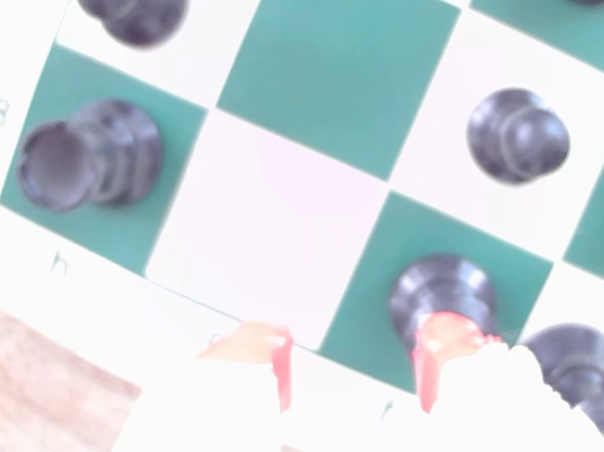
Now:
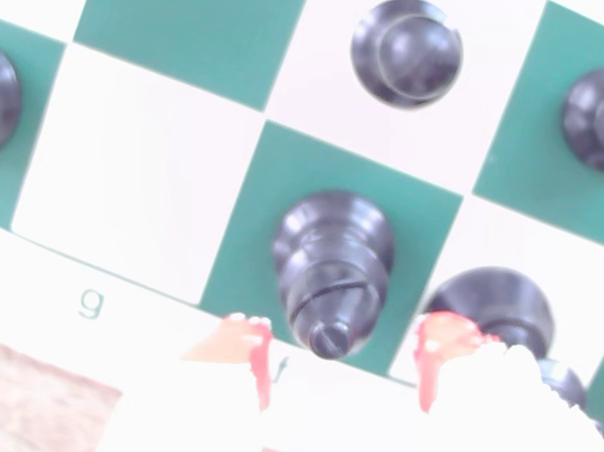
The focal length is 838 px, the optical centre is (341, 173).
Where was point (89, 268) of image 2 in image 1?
[217, 313]
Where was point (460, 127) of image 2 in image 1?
[555, 201]
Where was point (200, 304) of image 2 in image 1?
[320, 350]
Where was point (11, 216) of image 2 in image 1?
[145, 263]
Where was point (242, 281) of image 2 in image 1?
[360, 331]
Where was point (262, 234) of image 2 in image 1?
[380, 290]
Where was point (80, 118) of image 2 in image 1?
[218, 178]
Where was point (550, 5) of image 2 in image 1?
out of view
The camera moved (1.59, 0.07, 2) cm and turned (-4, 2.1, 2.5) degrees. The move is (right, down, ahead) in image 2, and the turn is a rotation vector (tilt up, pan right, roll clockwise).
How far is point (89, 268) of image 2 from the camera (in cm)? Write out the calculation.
In image 1: (217, 313)
Lens distortion: too large to triangulate
Depth by eye: about 14.5 cm
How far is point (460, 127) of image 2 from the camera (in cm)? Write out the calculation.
In image 1: (555, 201)
Lens distortion: too large to triangulate
Depth by eye: about 14.1 cm
